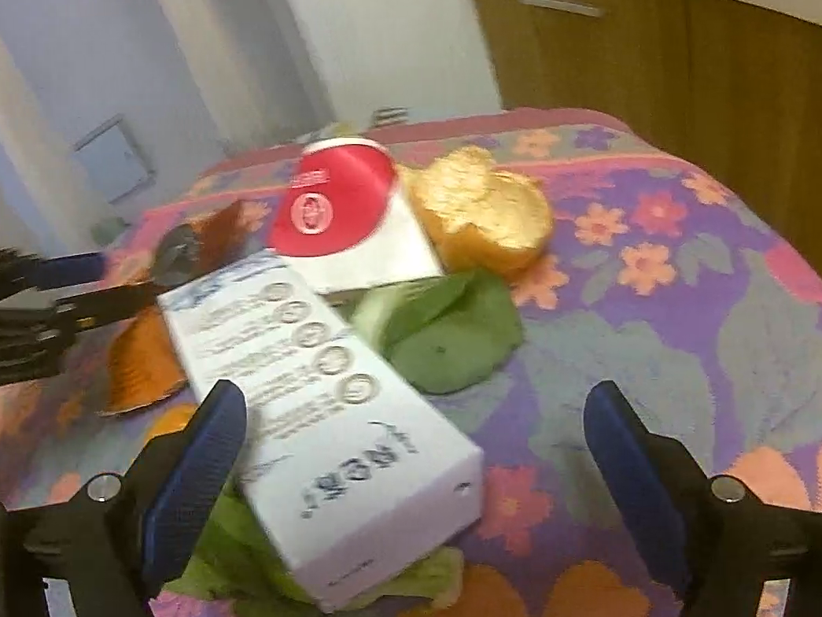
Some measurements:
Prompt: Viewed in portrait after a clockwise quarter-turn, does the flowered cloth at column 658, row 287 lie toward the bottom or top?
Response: bottom

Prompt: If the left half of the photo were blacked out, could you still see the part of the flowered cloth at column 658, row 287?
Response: yes

